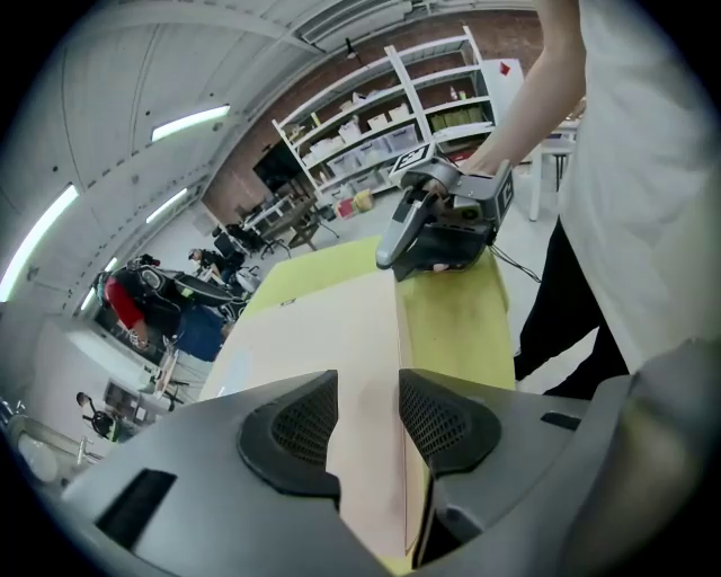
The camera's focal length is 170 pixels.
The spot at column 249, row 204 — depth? about 156.6 in
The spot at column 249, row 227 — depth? about 154.8 in
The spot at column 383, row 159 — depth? about 86.0 in
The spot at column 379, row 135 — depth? about 78.9 in
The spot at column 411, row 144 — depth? about 76.7 in
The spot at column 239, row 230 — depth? about 137.8 in
